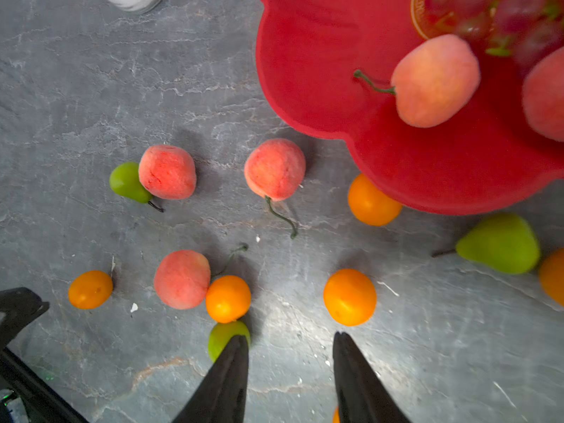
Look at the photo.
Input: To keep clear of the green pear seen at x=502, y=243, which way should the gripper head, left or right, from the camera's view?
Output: Left.
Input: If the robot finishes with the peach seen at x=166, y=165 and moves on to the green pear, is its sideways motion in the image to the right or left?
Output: Right.
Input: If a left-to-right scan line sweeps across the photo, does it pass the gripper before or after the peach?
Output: After.
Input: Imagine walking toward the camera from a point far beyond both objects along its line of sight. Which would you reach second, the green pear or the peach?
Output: The green pear.
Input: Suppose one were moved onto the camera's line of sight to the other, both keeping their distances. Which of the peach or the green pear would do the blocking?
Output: The green pear.
